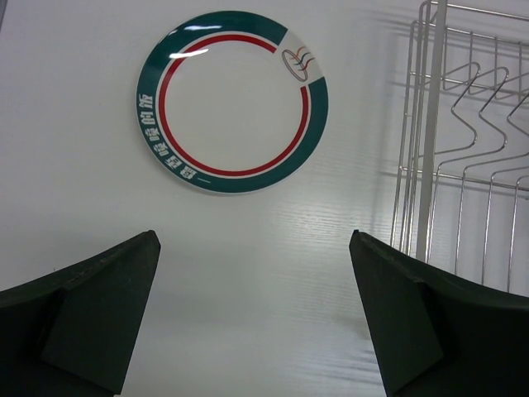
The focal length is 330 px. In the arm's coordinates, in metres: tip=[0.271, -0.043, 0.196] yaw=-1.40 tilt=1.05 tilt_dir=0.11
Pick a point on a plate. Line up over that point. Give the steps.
Plate: pixel (232, 98)
Where the gripper would land: (243, 248)
Error right in the picture: about -0.012 m
Error up in the picture: about 0.160 m
Picture right, in the arm's axes = (cos(yaw), sin(yaw)) = (cos(-1.40), sin(-1.40)) = (0.170, -0.985)
Picture up, in the arm's axes = (-sin(yaw), cos(yaw)) = (0.985, 0.170)
Move = error right * picture right + error up * picture up = -0.012 * (0.170, -0.985) + 0.160 * (0.985, 0.170) = (0.156, 0.039) m
Goal = tip + move = (0.271, -0.043) + (0.156, 0.039) = (0.427, -0.004) m
Length of the move = sqrt(0.156^2 + 0.039^2) = 0.161 m
Lined up already (within 0.02 m)? 0.161 >= 0.02, so no
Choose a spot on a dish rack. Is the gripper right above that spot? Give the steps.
Dish rack: pixel (461, 207)
Where the gripper would land: (243, 248)
Error right in the picture: about 0.243 m
Error up in the picture: about 0.043 m
Picture right, in the arm's axes = (cos(yaw), sin(yaw)) = (cos(-1.40), sin(-1.40)) = (0.170, -0.985)
Picture up, in the arm's axes = (-sin(yaw), cos(yaw)) = (0.985, 0.170)
Move = error right * picture right + error up * picture up = 0.243 * (0.170, -0.985) + 0.043 * (0.985, 0.170) = (0.084, -0.232) m
Goal = tip + move = (0.271, -0.043) + (0.084, -0.232) = (0.355, -0.275) m
Length of the move = sqrt(0.084^2 + (-0.232)^2) = 0.247 m
Lined up (within 0.02 m)? 0.247 >= 0.02, so no
